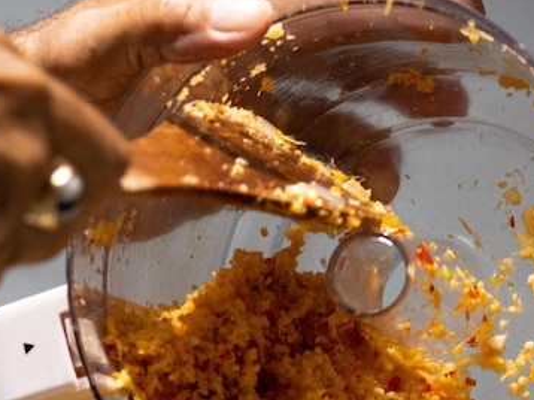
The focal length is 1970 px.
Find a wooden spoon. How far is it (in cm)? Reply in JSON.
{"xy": [249, 169], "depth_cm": 63.0}
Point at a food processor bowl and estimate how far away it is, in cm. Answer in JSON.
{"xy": [463, 252], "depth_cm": 69.0}
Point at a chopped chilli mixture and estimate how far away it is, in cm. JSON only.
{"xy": [322, 391], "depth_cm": 66.4}
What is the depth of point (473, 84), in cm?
66.6
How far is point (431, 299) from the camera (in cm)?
67.9
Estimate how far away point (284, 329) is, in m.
0.675
